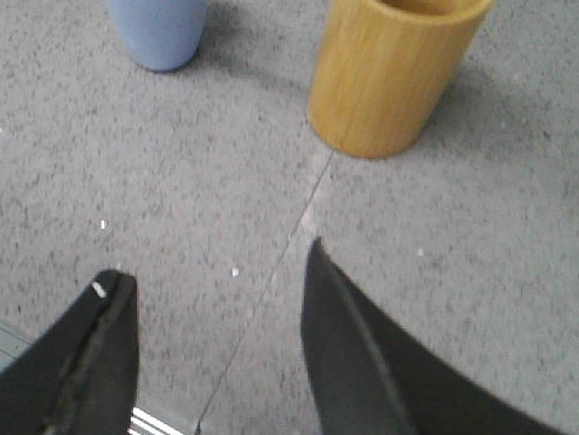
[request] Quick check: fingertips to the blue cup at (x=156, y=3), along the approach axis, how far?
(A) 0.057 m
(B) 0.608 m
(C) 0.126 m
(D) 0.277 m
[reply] D
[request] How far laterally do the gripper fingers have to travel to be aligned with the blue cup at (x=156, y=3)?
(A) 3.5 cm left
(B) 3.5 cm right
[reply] A
